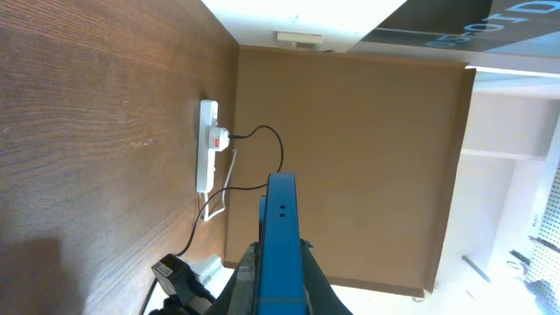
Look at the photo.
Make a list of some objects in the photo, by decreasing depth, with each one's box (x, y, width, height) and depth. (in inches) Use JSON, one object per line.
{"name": "brown board", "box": [226, 47, 249, 249], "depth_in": 39.2}
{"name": "brown board", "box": [0, 0, 238, 315], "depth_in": 11.2}

